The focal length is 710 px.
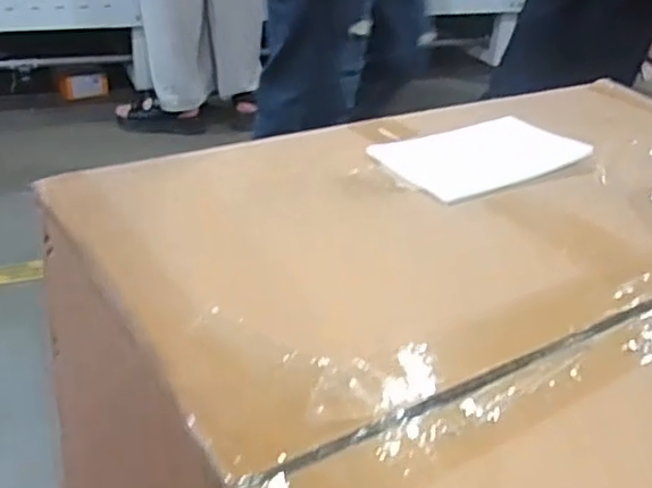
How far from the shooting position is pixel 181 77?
1975 mm

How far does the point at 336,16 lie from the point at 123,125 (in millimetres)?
1204

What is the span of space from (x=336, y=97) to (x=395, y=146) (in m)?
0.610

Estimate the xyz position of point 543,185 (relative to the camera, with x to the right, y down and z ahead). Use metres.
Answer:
(0.140, -0.038, 0.464)

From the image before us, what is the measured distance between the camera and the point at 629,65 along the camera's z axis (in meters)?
1.947

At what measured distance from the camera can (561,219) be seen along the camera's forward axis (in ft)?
1.435

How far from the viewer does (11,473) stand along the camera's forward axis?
1.000 meters

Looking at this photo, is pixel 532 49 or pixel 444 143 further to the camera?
pixel 532 49

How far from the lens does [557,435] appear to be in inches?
11.15

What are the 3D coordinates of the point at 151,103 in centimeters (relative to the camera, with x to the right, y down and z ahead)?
(-50.4, -40.6, 202.4)

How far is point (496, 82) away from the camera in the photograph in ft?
7.824

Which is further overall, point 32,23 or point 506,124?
point 32,23

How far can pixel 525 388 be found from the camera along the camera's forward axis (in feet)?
0.988

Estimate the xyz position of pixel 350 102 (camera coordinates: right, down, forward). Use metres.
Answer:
(0.038, -0.221, 1.109)

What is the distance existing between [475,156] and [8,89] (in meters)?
1.930

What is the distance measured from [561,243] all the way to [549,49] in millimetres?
1885

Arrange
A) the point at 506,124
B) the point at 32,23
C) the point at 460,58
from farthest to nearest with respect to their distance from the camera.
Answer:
the point at 460,58
the point at 32,23
the point at 506,124

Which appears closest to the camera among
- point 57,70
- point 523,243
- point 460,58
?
point 523,243

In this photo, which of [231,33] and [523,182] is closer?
[523,182]

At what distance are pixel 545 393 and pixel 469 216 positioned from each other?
0.148 metres

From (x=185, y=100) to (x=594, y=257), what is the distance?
1743mm

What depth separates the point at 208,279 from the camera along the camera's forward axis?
34.1cm

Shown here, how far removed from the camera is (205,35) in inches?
77.04
